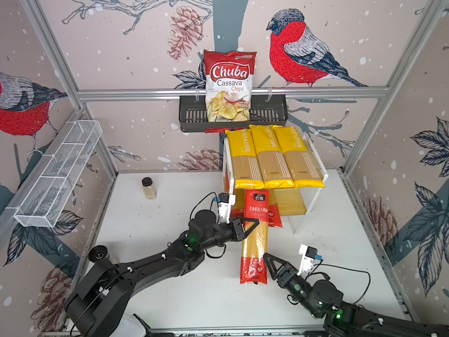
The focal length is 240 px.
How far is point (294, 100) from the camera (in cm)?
100.7
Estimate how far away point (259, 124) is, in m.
0.884
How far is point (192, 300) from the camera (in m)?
0.839
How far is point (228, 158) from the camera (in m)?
0.777
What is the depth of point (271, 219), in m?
0.830
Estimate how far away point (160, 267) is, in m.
0.540
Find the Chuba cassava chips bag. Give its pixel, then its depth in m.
(225, 104), 0.890 m
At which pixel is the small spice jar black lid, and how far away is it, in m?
(150, 191), 1.089 m
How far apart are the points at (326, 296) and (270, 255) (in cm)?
18.6
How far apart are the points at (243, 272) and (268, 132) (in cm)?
48.1
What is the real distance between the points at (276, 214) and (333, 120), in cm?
53.9
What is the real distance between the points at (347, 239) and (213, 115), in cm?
72.5
